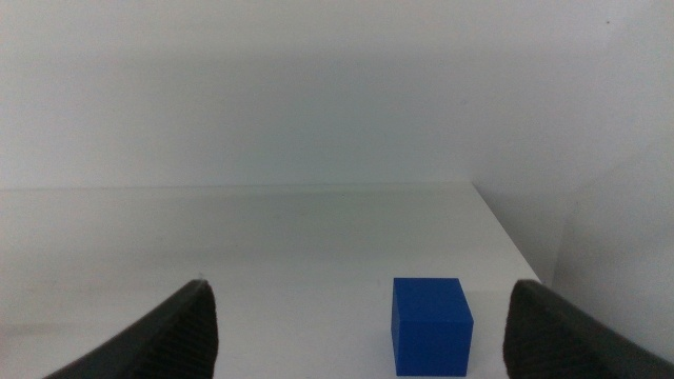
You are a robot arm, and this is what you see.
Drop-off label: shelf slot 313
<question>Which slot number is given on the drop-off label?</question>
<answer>Slot 313</answer>
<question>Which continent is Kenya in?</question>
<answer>Kenya is in Africa.</answer>
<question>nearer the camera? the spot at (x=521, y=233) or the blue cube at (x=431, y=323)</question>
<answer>blue cube at (x=431, y=323)</answer>
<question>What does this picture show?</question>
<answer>A blue block sits on a plain pale surface with whitish walls behind it and to the right, and two dark gripper fingers reach in from the bottom of the view.</answer>
